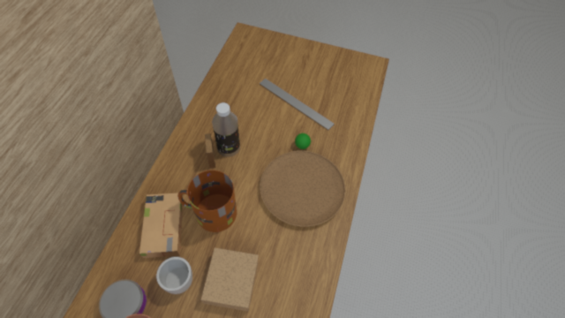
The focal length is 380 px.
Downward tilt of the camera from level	57 degrees
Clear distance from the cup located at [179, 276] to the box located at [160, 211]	2.0 cm
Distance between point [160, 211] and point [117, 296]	19.3 cm
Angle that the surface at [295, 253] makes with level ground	0 degrees
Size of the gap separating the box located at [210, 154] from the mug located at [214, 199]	7.7 cm
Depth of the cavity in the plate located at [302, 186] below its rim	1.2 cm
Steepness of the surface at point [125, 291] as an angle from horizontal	0 degrees
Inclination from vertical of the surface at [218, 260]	90 degrees
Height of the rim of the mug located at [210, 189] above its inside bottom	11.2 cm
